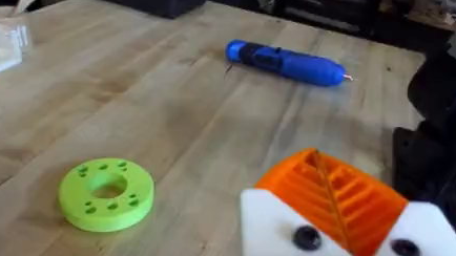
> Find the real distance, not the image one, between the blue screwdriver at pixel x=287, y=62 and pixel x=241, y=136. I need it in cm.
22.1 cm
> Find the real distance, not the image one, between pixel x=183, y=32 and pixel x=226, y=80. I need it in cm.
21.7 cm
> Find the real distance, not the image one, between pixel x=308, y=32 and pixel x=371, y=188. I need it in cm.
83.5 cm
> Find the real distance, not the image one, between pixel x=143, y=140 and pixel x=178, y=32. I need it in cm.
39.1 cm
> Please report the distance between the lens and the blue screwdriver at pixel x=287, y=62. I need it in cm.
68.3 cm
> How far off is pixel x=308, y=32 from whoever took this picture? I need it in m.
0.923 m
